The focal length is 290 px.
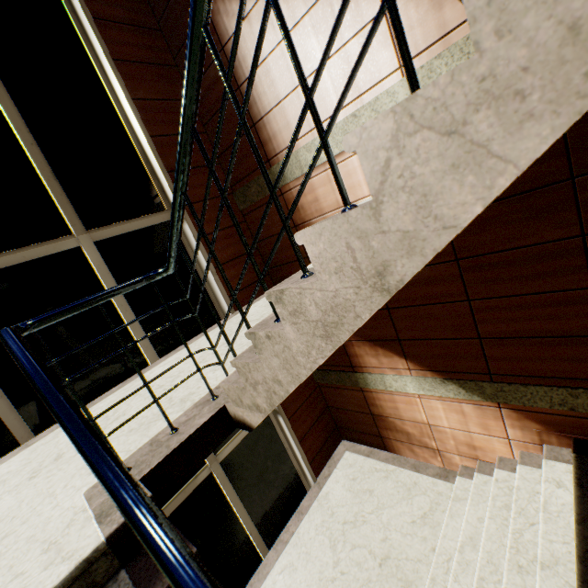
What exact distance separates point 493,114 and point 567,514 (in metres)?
4.05

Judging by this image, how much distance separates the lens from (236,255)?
15.9 ft

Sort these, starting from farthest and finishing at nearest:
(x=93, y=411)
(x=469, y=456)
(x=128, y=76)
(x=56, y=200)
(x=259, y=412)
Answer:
(x=469, y=456) → (x=128, y=76) → (x=56, y=200) → (x=93, y=411) → (x=259, y=412)

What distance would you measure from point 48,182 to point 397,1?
4008 millimetres

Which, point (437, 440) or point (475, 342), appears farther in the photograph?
point (437, 440)

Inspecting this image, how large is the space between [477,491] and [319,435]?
263 centimetres

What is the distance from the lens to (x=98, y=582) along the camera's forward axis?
1252mm

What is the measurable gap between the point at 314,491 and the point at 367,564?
4.81ft

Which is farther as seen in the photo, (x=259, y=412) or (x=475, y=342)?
(x=475, y=342)

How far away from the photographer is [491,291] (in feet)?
10.4

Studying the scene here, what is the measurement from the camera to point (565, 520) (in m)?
2.80

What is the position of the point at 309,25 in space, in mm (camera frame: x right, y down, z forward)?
(162, -2880, 3150)

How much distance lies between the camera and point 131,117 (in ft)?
13.1

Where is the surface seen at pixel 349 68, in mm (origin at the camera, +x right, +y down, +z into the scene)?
(584, -2370, 3090)

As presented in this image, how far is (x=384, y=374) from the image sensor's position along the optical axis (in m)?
4.59

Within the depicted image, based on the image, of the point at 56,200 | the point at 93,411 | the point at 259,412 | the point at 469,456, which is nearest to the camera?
the point at 259,412

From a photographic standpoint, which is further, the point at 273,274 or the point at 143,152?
the point at 273,274

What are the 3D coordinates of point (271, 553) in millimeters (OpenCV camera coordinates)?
(-345, 3983, 4512)

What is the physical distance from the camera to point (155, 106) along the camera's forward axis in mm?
4207

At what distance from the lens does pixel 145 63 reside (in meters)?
4.18

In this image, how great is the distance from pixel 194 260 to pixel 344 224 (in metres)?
1.03

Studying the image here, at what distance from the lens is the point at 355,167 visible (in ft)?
11.5

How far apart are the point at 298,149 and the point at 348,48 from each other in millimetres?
1151
